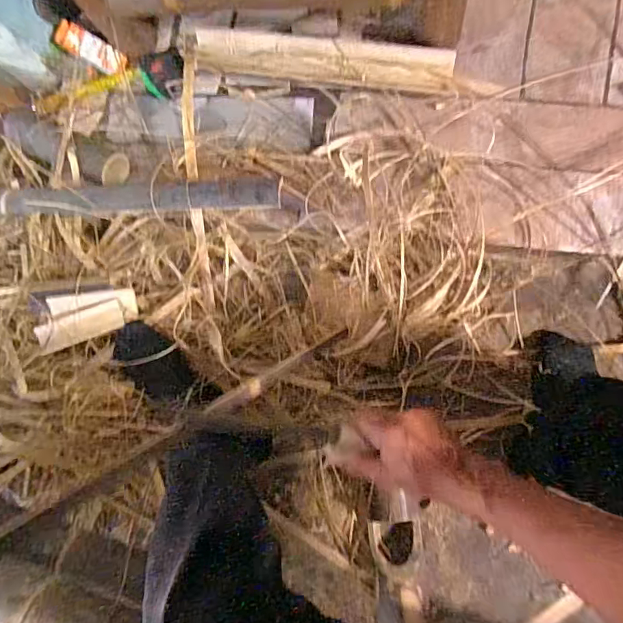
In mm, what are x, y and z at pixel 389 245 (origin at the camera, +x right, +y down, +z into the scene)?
(118, -99, 719)

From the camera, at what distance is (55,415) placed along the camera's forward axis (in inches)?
30.22

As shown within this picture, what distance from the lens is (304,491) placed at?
79.4 cm

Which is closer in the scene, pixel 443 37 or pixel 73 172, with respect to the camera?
pixel 443 37

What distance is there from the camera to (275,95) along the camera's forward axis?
2.693 feet

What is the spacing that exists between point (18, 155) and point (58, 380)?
0.41 metres

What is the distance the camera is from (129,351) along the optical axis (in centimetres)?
78.7

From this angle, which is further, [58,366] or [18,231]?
[18,231]

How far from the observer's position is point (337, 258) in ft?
2.67

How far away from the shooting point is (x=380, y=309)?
0.74 m

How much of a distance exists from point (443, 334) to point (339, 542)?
0.38 m

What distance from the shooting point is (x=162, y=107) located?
2.825 feet

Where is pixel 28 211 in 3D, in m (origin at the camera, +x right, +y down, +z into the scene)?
(-0.491, -0.173, 0.829)

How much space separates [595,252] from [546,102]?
0.804 ft

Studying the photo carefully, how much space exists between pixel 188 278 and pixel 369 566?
1.817 feet

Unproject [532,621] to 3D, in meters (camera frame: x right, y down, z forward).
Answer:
(0.333, 0.467, 0.720)

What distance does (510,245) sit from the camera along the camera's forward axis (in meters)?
0.74

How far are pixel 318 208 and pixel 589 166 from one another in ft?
1.35

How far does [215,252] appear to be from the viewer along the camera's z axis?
825mm

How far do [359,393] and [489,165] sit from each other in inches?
16.34
